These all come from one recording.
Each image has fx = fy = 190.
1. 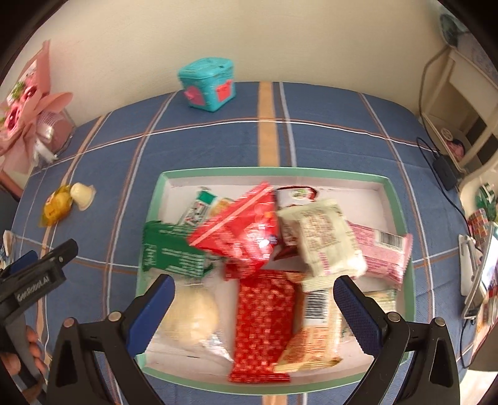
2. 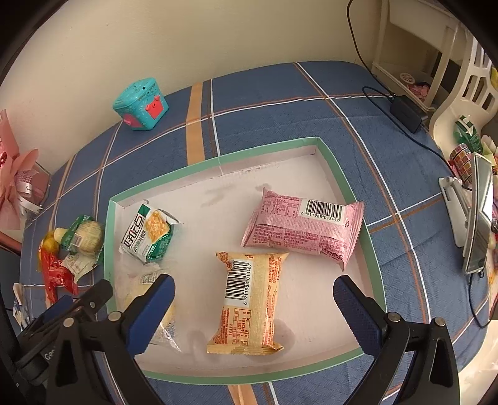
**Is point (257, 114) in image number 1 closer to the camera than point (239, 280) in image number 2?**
no

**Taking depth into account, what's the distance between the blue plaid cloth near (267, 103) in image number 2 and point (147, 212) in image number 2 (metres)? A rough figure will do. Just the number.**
0.24

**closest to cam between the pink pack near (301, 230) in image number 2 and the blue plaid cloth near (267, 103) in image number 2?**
pink pack

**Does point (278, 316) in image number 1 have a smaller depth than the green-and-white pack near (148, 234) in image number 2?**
yes

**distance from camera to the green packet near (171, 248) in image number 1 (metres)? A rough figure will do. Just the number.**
0.15

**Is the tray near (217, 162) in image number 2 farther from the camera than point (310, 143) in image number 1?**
no

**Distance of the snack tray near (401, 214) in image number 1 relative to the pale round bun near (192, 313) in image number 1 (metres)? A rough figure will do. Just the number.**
0.25

